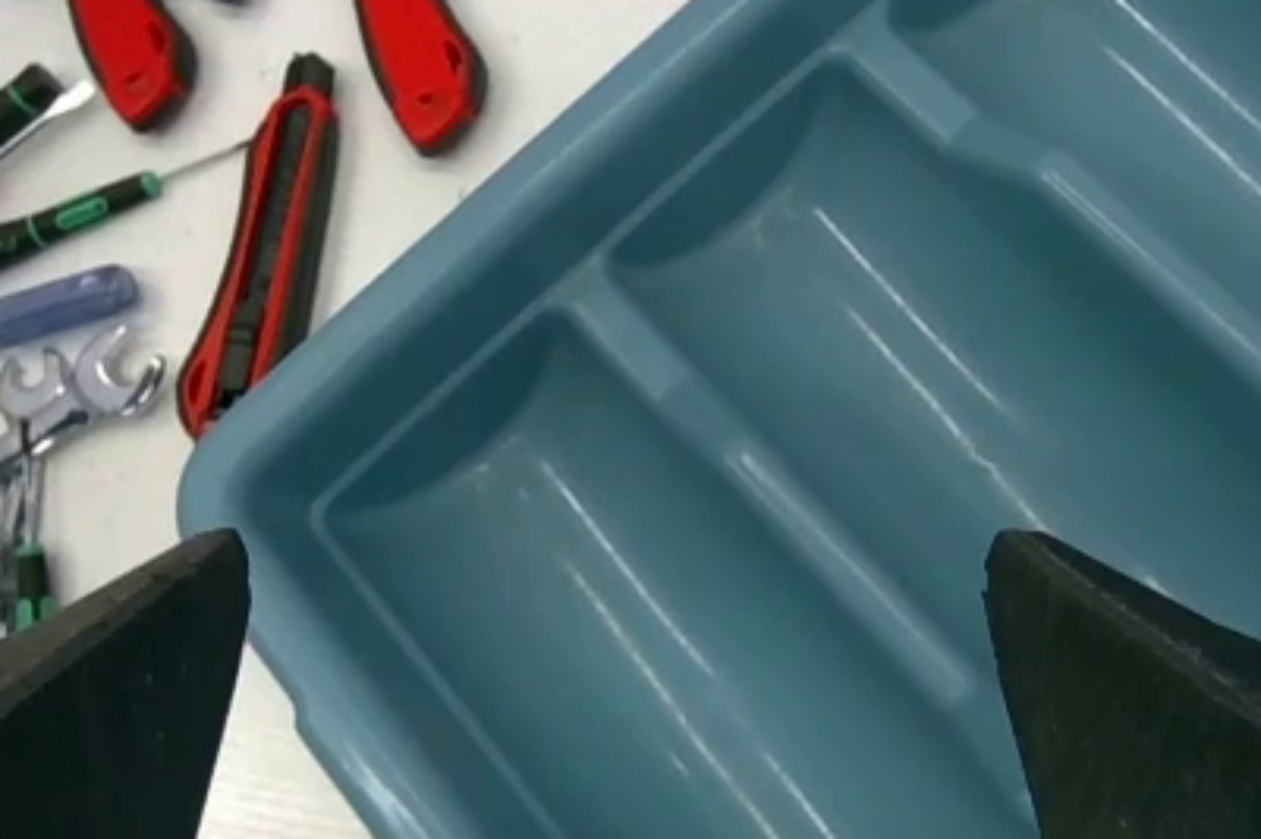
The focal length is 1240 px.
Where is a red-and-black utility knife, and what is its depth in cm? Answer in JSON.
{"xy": [256, 322], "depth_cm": 44.0}
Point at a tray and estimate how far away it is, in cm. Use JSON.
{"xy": [1117, 102], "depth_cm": 40.4}
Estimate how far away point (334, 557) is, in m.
0.38
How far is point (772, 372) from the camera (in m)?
0.41
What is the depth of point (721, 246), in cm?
42.0
